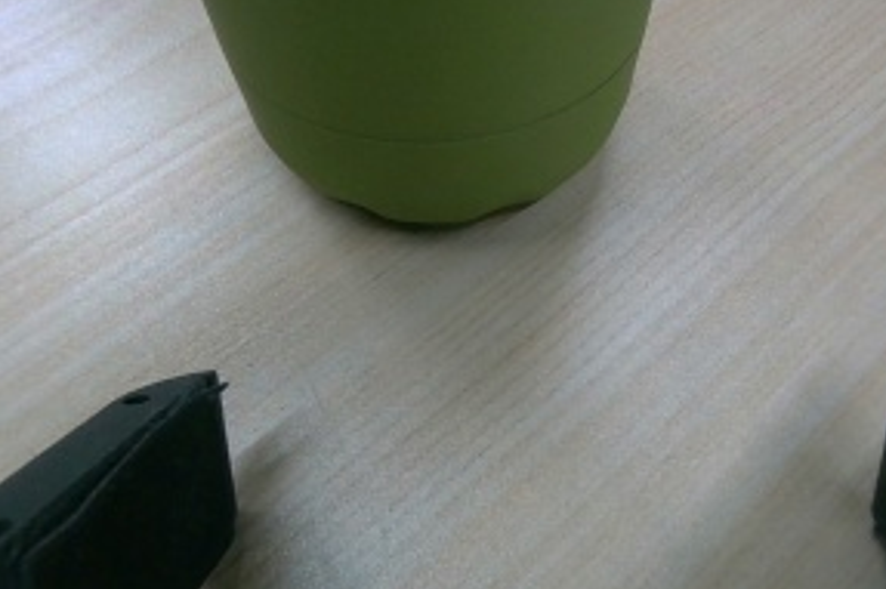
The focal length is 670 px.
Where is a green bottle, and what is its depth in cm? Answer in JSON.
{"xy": [433, 84], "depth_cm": 8.8}
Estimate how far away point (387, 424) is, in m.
0.103
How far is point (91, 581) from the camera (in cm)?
5.9
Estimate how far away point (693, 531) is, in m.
0.096
